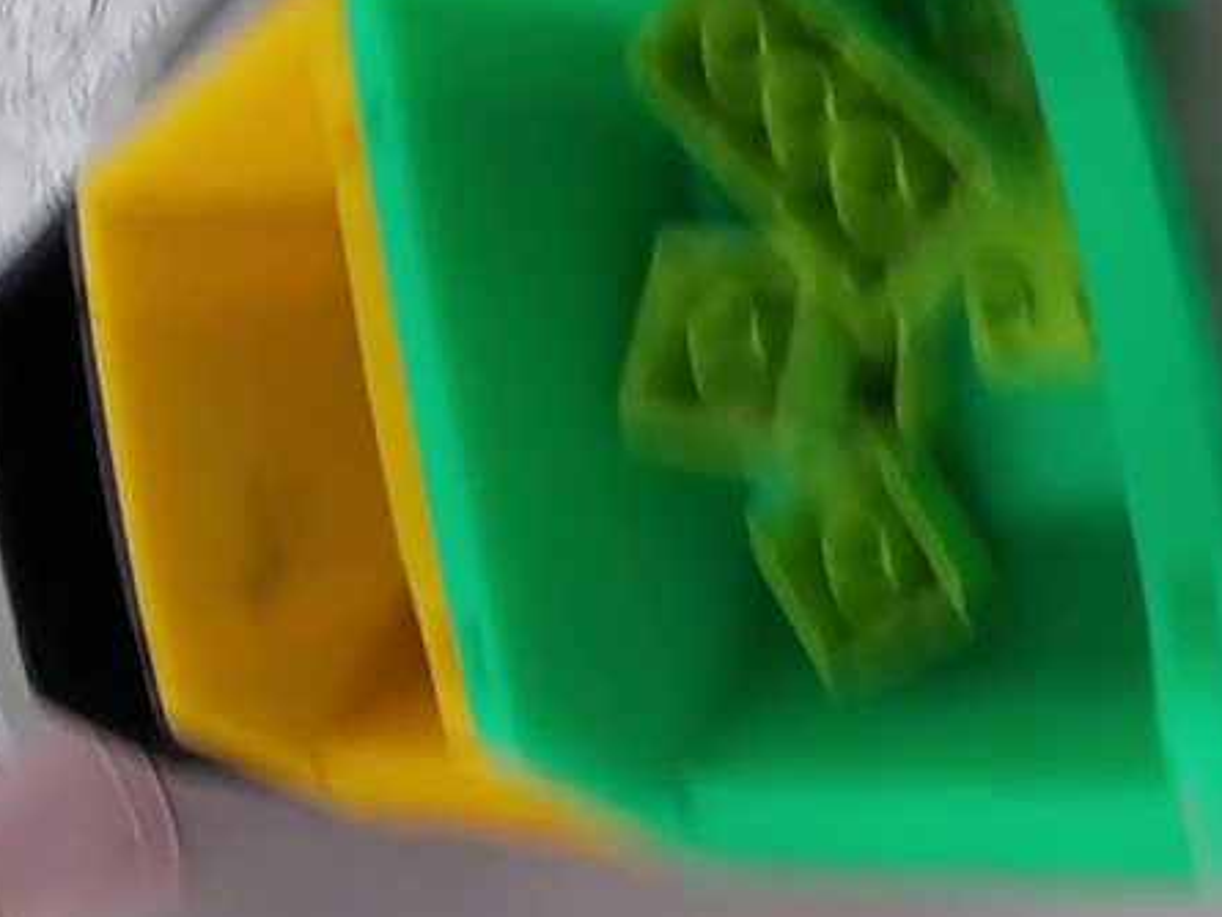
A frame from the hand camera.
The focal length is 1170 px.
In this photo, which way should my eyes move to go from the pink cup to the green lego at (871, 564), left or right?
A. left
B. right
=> B
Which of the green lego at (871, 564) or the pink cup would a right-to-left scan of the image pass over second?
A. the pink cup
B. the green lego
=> A
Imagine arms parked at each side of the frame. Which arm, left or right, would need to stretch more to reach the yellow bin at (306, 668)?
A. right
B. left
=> A
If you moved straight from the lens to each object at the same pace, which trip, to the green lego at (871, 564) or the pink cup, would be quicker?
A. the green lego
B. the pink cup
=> A
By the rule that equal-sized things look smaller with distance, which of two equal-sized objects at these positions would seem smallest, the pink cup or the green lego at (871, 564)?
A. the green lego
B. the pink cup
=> B
